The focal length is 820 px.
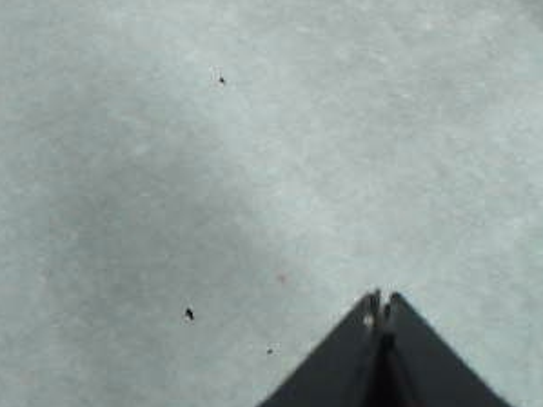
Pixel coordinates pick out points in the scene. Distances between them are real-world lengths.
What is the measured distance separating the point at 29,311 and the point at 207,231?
0.081m

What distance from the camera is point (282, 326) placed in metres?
0.369

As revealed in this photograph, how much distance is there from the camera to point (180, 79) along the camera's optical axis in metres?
0.420

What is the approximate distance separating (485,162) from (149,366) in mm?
184

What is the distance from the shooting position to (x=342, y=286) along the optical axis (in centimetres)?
37.6

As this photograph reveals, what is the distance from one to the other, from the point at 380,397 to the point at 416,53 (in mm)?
335

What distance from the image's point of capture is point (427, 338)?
11.2cm

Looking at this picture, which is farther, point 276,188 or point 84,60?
point 84,60

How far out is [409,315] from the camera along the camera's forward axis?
11.9 centimetres

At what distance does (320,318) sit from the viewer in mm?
370

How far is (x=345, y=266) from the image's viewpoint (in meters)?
0.380

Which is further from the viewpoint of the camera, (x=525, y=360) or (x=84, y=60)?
(x=84, y=60)

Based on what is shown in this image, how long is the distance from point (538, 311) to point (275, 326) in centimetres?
12.0

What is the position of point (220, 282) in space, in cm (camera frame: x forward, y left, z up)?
(37.7, 2.2, -3.5)

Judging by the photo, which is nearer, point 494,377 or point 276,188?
point 494,377

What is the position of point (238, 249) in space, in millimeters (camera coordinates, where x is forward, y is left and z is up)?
(383, 15, -21)

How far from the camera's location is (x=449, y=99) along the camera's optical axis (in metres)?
0.416

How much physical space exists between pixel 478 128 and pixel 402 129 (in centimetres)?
4.0

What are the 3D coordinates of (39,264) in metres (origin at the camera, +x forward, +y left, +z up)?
(0.381, 0.100, -0.026)

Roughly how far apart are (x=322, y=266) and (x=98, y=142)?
0.122 m

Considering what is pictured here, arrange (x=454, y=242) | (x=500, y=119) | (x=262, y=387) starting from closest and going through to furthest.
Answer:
(x=262, y=387), (x=454, y=242), (x=500, y=119)

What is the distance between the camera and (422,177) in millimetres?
398

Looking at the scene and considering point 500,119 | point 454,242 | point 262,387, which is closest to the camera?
point 262,387
